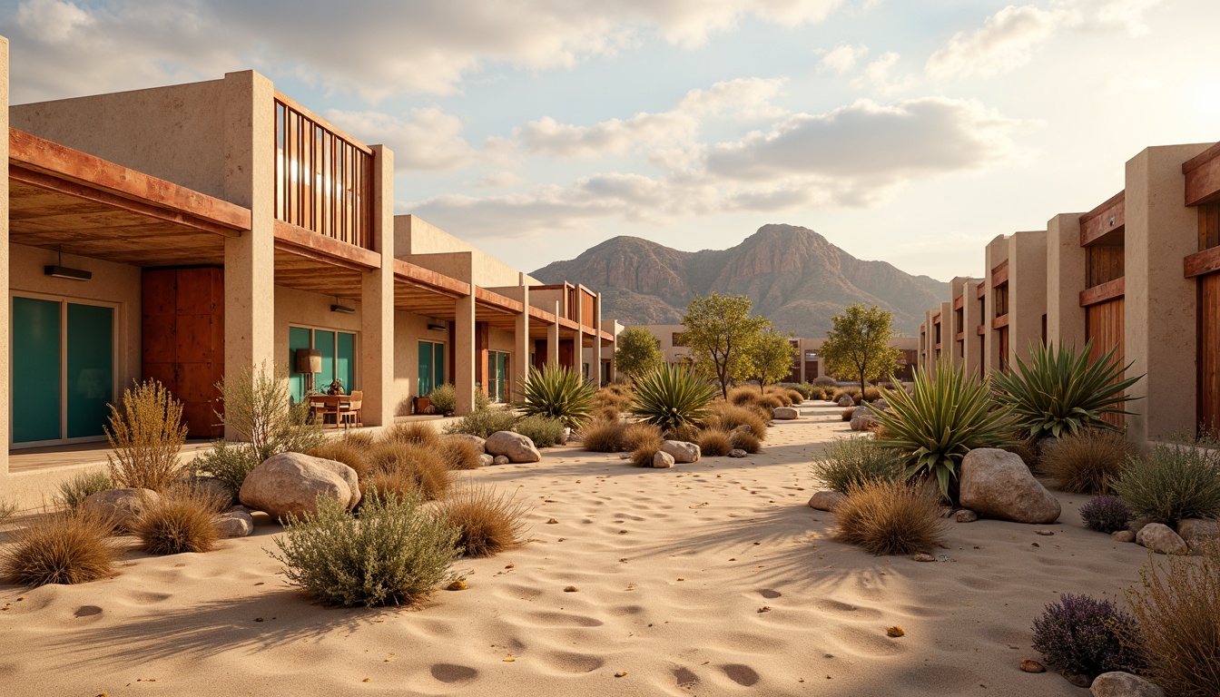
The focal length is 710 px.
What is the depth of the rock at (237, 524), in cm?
644.9
